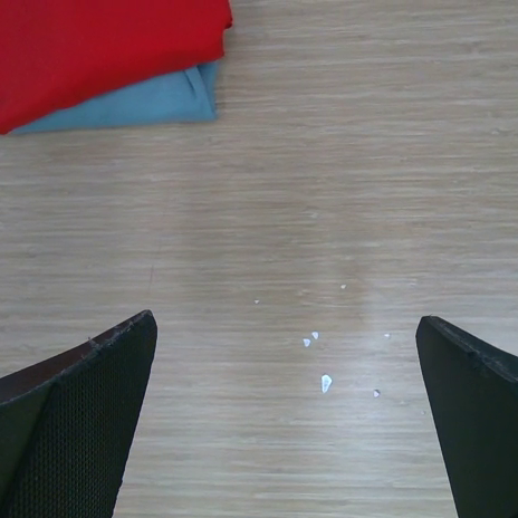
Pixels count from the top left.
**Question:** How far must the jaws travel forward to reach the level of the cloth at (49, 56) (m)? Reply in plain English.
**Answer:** That'd be 0.299 m.

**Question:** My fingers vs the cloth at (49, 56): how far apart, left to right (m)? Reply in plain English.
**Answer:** Should be 0.209 m to the left.

